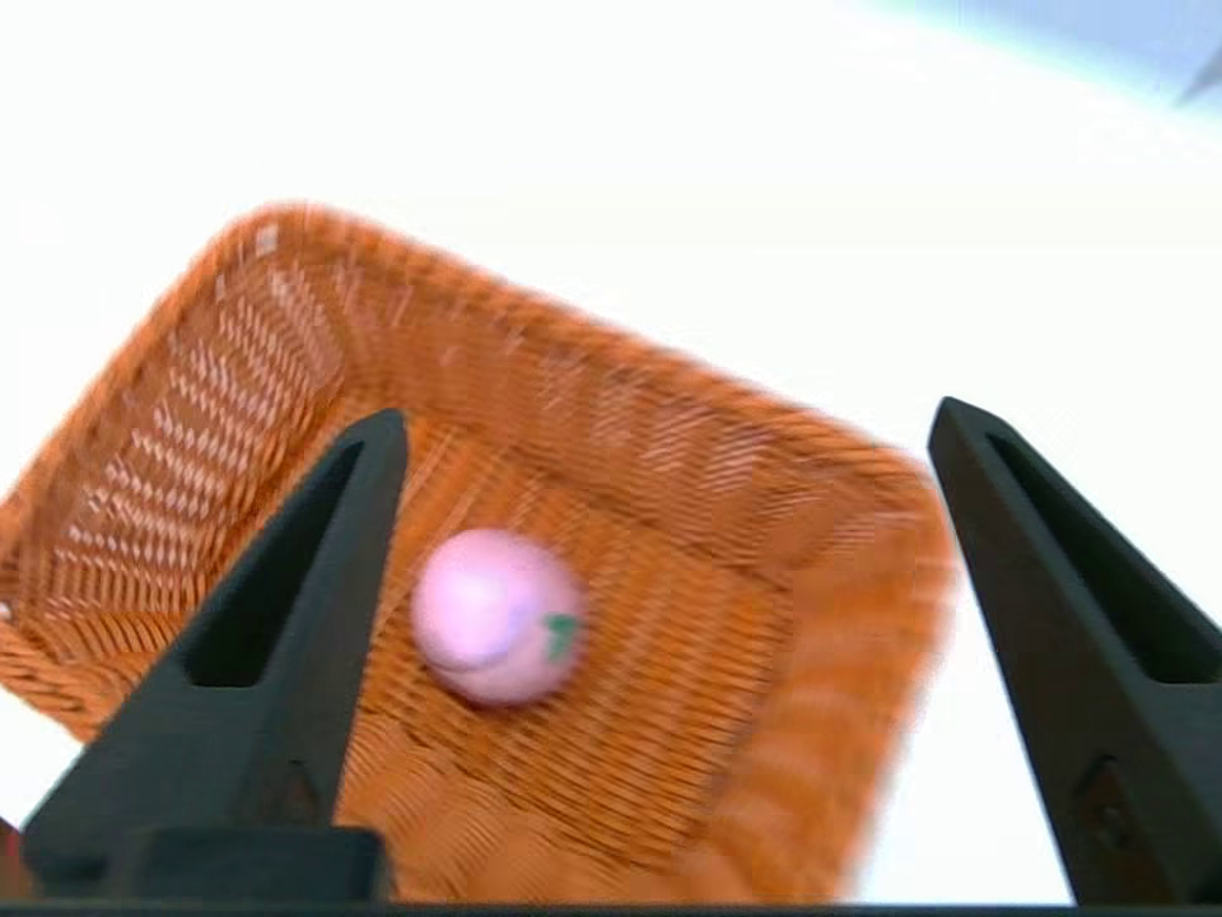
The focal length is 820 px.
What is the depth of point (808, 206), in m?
0.402
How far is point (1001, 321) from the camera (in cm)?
37.1
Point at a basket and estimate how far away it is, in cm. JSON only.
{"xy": [676, 785], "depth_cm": 28.8}
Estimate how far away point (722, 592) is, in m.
0.319
